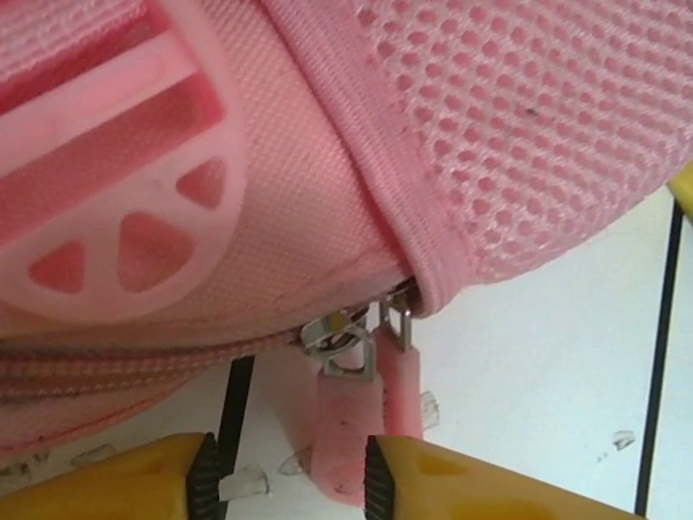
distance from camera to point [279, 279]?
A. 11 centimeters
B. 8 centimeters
B. 8 centimeters
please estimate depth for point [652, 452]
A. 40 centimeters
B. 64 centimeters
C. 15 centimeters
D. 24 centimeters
C. 15 centimeters
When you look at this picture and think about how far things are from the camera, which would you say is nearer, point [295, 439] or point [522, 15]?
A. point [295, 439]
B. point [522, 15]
B. point [522, 15]
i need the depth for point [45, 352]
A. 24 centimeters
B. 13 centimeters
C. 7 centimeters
C. 7 centimeters
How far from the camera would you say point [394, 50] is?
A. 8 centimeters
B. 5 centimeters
A. 8 centimeters
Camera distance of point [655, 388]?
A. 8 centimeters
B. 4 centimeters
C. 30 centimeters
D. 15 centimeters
D. 15 centimeters
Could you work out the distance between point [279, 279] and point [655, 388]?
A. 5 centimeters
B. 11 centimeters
B. 11 centimeters
